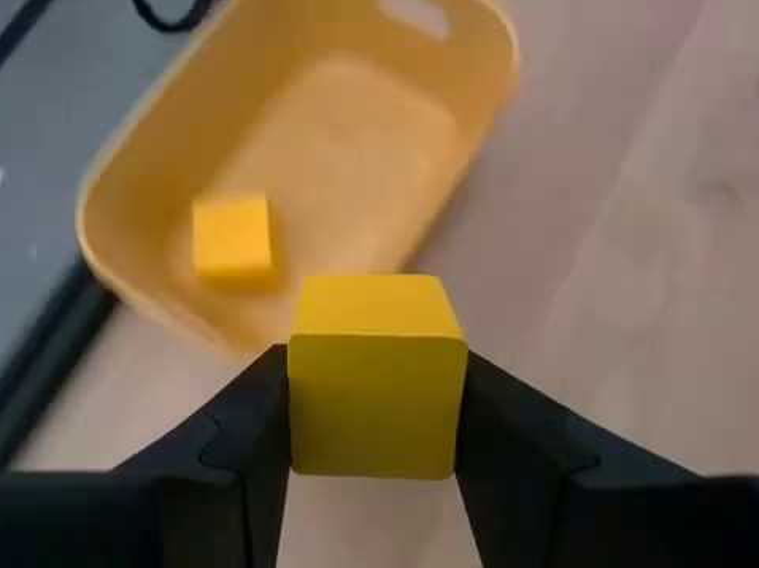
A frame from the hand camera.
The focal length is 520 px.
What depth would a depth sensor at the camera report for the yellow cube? approximately 0.08 m
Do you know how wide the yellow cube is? approximately 0.03 m
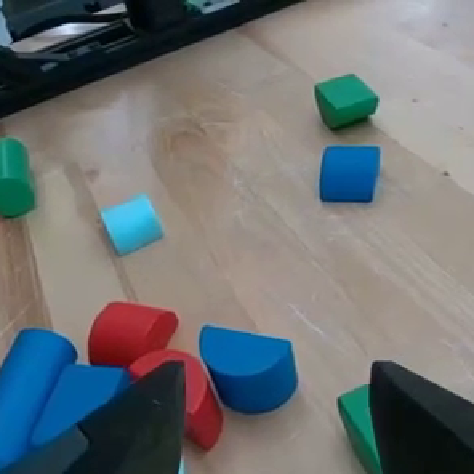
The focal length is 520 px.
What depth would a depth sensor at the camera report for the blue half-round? approximately 0.20 m
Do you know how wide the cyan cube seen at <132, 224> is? approximately 0.03 m
